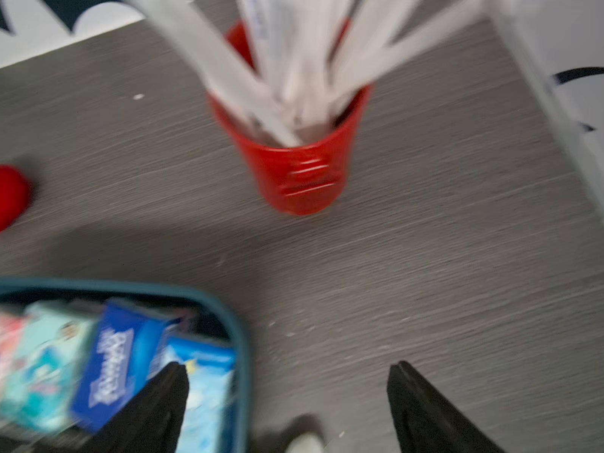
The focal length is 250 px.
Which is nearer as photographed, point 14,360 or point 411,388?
point 411,388

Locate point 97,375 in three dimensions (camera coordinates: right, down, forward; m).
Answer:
(-0.141, 0.096, 0.171)

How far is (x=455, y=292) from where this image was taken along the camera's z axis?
0.717 feet

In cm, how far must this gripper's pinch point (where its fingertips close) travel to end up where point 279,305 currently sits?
13.7

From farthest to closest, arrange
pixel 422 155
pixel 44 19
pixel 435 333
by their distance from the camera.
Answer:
pixel 44 19 > pixel 422 155 > pixel 435 333

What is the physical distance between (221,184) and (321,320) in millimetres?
160

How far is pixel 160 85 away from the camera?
30.5 cm

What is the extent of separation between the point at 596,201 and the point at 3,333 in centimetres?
48.9

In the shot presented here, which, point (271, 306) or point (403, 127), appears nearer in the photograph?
point (271, 306)

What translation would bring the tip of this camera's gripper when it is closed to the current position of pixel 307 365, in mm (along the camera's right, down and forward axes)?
(6, 60, 121)

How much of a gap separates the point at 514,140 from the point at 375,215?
148 millimetres

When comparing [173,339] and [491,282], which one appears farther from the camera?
[491,282]

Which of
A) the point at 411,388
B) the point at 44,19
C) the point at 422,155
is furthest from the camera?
the point at 44,19

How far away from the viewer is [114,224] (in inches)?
10.48

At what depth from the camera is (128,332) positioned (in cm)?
17.5

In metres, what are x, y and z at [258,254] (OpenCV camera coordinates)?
(-0.042, 0.025, 0.242)

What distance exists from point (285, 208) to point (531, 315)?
21.9 cm

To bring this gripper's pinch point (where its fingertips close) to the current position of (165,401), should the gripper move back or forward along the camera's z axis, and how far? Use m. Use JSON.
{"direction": "back", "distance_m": 0.017}

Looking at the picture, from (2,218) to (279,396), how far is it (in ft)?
1.029

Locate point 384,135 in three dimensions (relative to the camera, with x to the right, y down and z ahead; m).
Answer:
(0.082, -0.085, 0.258)

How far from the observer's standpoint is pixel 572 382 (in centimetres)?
19.7

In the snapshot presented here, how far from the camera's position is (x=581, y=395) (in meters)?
0.195

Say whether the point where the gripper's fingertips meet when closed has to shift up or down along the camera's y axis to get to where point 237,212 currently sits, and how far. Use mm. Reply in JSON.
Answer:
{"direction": "up", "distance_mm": 64}

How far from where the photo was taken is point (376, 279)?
0.226m

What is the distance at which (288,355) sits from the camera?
220 mm

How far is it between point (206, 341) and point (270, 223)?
0.111 metres

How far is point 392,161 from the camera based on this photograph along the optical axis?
251 mm
